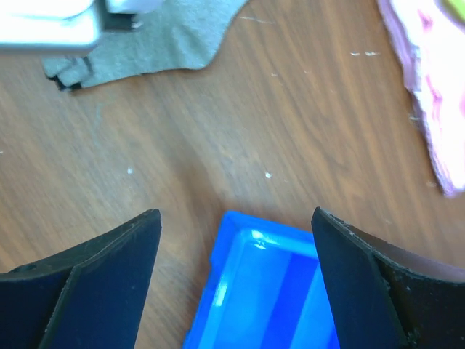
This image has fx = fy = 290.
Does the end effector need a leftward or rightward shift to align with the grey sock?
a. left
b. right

a

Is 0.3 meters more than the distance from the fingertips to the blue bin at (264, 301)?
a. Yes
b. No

a

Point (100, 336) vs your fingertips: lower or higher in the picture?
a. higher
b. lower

b

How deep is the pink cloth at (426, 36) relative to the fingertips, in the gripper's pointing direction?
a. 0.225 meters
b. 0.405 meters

a

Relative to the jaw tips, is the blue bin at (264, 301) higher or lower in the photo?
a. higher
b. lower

b

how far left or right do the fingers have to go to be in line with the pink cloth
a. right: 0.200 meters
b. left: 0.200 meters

a

